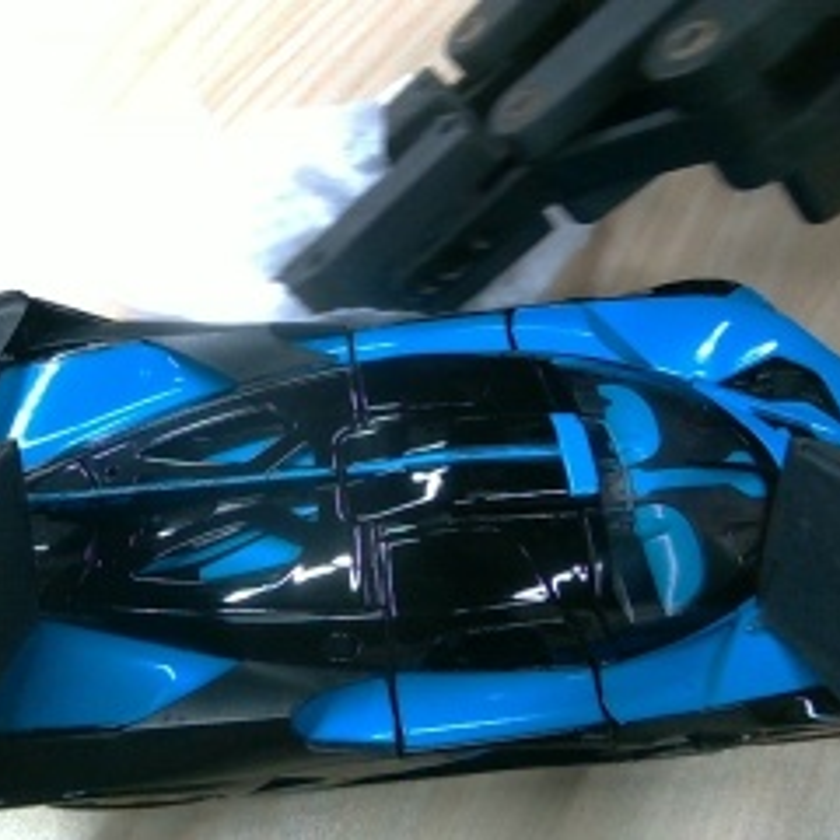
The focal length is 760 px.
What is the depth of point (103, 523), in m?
0.097
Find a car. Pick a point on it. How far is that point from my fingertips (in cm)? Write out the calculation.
Where the fingertips would meet: pixel (387, 470), depth ≈ 11.4 cm
Car: pixel (397, 530), depth ≈ 9.7 cm
Ahead = object depth - fingertip depth = 9.7 - 11.4 = -1.7 cm
Right of the fingertips ≈ 0.0 cm
Down from the fingertips ≈ 0.7 cm
Total distance = sqrt(ahead^2 + right^2 + down^2) = sqrt((-1.7)^2 + 0.0^2 + 0.7^2) = 1.8 cm
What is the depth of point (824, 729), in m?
0.091
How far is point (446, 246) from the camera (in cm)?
11.2
